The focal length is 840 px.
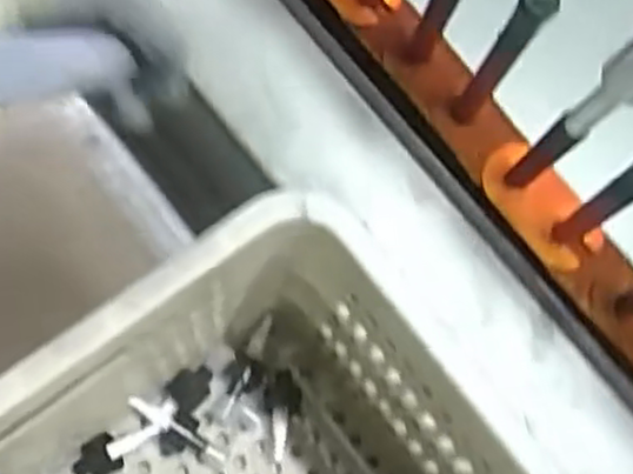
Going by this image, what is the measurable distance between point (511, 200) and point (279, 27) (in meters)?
0.193

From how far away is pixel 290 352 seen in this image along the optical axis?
692 mm

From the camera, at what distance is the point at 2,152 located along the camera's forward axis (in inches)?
28.36

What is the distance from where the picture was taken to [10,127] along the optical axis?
0.718 m

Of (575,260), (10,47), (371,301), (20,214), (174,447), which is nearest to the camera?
(10,47)

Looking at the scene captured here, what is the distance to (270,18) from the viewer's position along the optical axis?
1.880 ft

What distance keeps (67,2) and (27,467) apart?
1.314 feet

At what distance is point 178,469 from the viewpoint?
0.654 metres

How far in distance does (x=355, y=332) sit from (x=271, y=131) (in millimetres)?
148

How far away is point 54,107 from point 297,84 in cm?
27.0

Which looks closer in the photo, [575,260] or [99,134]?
[575,260]

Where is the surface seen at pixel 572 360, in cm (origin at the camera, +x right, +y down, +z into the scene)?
(16.2, 7.8, 54.2)

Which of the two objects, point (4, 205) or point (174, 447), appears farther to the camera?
point (4, 205)

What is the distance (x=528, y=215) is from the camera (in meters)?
0.532

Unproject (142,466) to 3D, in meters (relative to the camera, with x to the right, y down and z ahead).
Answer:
(-0.135, 0.178, 0.656)

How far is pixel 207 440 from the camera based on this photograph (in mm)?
653

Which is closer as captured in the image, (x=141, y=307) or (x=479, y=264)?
(x=141, y=307)

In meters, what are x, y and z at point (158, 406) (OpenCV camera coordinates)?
(-0.122, 0.130, 0.648)

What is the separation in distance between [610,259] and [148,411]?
0.351 meters

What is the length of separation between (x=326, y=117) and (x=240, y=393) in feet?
0.761

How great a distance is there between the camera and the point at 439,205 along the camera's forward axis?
554mm

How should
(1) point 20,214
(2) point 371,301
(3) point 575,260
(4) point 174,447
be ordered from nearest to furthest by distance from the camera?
1. (2) point 371,301
2. (3) point 575,260
3. (4) point 174,447
4. (1) point 20,214

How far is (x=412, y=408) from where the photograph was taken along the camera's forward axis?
521mm
